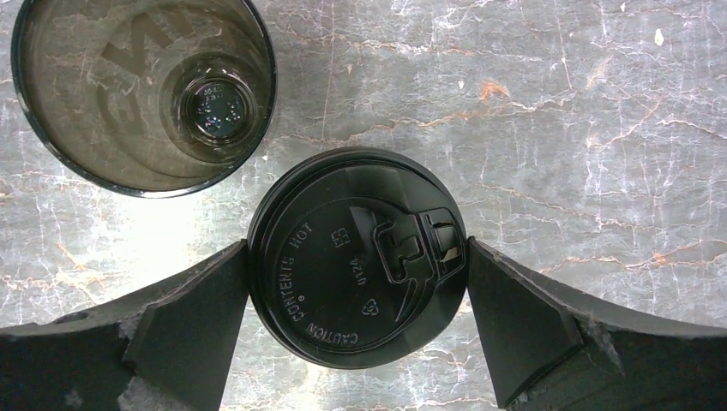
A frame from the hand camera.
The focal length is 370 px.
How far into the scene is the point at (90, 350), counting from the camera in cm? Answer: 6.0
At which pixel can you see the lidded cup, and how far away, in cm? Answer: (356, 257), 13.6 cm
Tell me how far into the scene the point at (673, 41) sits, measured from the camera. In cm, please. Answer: 25.4
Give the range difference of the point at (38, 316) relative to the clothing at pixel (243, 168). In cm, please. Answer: Not in view.
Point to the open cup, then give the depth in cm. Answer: (141, 90), 18.9 cm
